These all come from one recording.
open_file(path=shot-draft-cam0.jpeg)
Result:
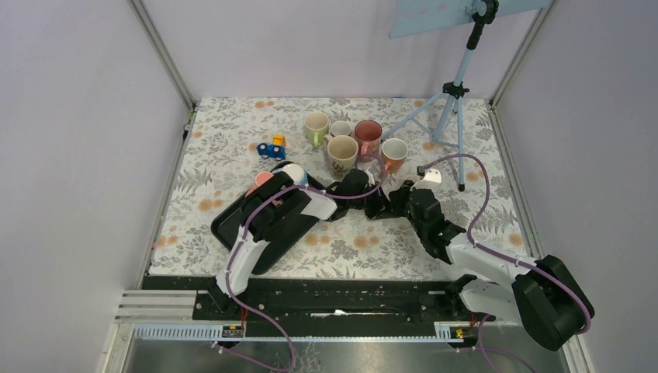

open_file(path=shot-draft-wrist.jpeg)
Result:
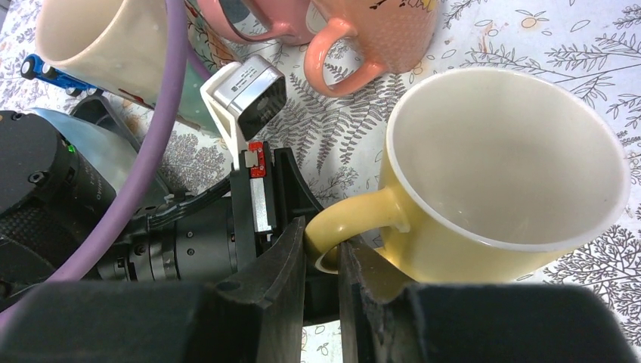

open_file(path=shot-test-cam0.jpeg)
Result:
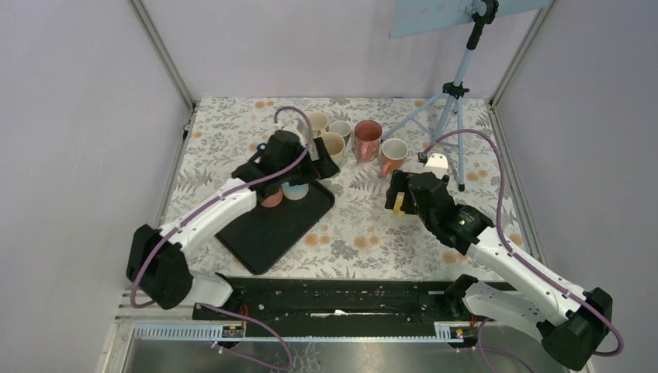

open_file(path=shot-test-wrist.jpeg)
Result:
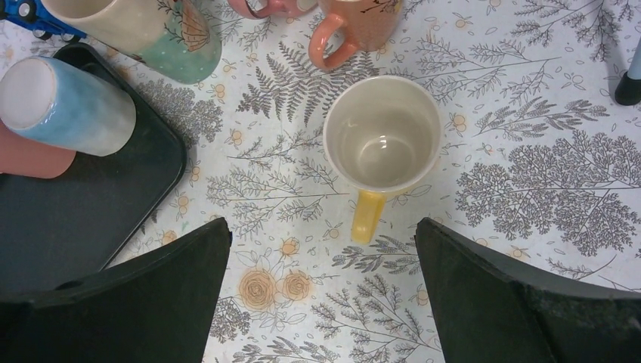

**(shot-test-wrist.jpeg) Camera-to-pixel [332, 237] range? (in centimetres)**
It's 32.2 cm away.

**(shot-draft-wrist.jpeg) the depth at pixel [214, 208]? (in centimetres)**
Maybe 17.6 cm.

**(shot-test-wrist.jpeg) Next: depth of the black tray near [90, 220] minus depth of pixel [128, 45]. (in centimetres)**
10.5 cm behind.

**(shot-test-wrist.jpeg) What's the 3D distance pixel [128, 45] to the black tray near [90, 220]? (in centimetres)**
approx 22.2 cm

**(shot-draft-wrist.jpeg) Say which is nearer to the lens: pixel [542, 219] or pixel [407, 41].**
It's pixel [542, 219].

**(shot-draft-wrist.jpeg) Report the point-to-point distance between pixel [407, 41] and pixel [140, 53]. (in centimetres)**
16.4 cm or so.

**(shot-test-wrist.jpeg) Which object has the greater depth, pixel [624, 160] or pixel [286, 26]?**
I'd go with pixel [286, 26].

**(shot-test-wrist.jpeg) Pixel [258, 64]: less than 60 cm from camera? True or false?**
True

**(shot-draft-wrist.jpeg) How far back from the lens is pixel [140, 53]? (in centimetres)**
I'd say 19.3 cm.

